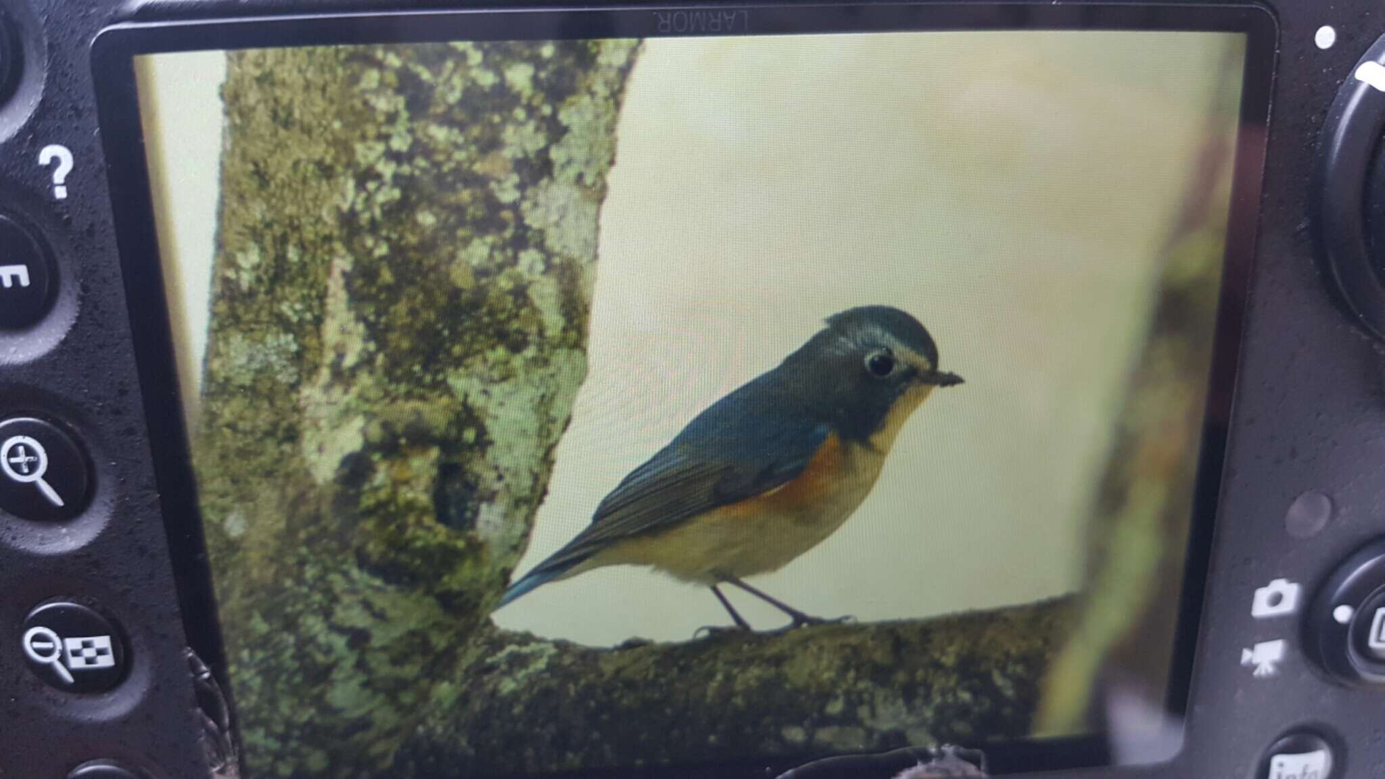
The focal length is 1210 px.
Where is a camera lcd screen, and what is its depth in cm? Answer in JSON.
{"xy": [698, 391], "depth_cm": 7.4}
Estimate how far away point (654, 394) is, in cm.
7.4
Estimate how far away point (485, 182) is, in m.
0.07
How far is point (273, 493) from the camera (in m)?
0.07
